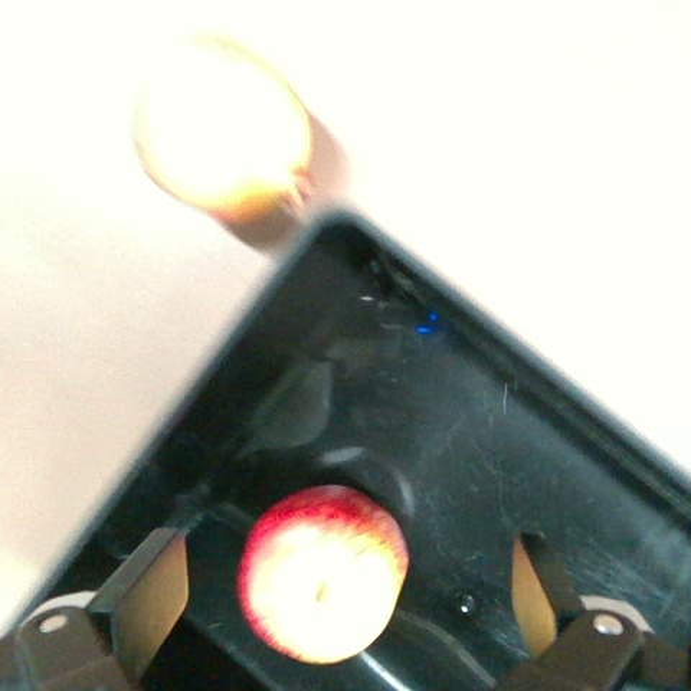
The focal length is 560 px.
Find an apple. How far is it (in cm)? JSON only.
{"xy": [321, 572], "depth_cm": 22.7}
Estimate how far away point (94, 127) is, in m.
0.298
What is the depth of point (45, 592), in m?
0.214
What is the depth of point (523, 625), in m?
0.139
